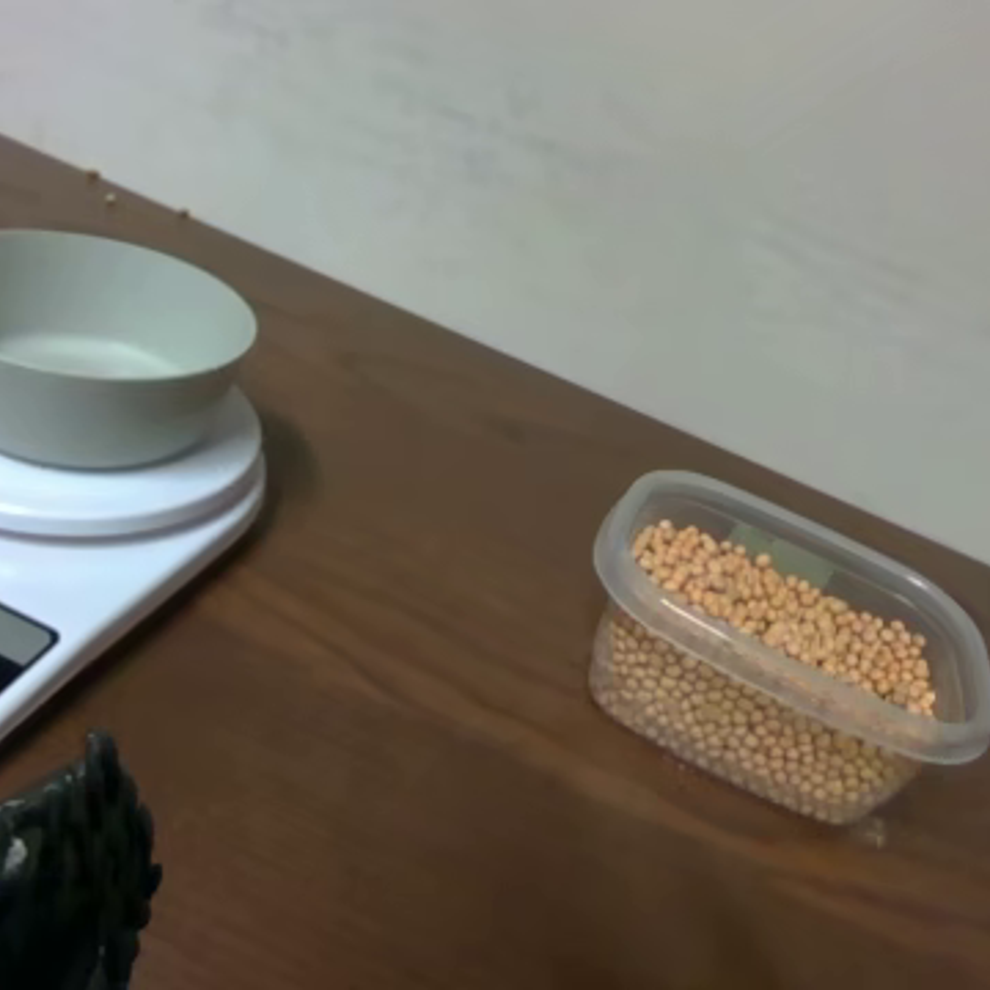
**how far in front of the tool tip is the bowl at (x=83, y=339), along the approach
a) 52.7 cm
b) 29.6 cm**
b) 29.6 cm

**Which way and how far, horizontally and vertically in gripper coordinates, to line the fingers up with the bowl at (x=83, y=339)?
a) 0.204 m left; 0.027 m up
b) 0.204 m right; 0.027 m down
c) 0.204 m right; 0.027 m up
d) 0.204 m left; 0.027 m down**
d) 0.204 m left; 0.027 m down

